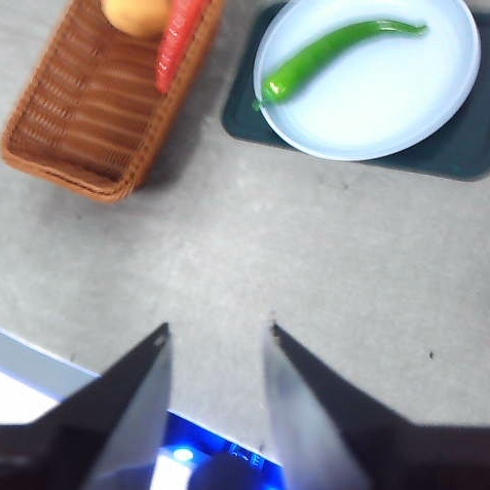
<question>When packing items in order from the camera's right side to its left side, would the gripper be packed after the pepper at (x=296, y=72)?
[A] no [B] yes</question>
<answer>[B] yes</answer>
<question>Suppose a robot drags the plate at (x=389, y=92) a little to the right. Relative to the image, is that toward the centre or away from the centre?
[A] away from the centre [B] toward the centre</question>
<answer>[A] away from the centre</answer>
